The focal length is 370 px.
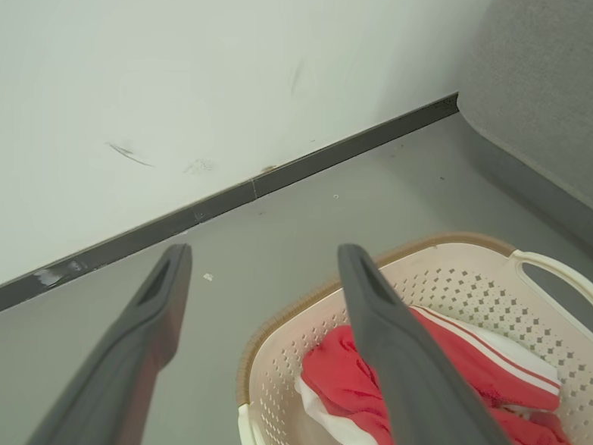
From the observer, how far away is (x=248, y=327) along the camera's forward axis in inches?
18.68

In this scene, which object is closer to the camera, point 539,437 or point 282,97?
point 539,437

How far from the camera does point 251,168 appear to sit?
1.871 feet

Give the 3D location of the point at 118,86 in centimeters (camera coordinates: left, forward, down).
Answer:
(20.1, 39.6, -15.3)

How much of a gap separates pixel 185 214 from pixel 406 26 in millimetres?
428

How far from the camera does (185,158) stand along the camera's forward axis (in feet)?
1.654

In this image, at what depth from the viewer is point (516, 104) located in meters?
0.426

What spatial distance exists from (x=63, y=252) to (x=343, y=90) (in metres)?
0.477

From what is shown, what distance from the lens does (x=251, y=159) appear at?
0.561 metres

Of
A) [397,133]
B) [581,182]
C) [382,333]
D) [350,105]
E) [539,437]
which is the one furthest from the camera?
[397,133]

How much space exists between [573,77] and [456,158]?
0.899 ft

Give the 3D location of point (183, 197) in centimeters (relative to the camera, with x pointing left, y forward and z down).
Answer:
(17.2, 54.9, -3.7)

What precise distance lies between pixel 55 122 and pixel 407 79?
50.7 cm

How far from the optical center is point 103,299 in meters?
0.521

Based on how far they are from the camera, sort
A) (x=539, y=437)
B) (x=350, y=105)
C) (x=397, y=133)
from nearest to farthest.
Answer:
1. (x=539, y=437)
2. (x=350, y=105)
3. (x=397, y=133)

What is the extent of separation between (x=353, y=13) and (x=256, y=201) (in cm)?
31.2

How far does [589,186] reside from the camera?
1.296 ft

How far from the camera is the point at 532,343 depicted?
0.353 metres

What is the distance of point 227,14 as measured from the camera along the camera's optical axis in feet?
1.303

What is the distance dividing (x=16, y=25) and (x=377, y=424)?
0.470 meters

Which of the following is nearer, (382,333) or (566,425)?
(382,333)

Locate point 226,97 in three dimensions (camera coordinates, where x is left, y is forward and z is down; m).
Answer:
(0.091, 0.468, -0.163)

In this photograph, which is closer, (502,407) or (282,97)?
(502,407)
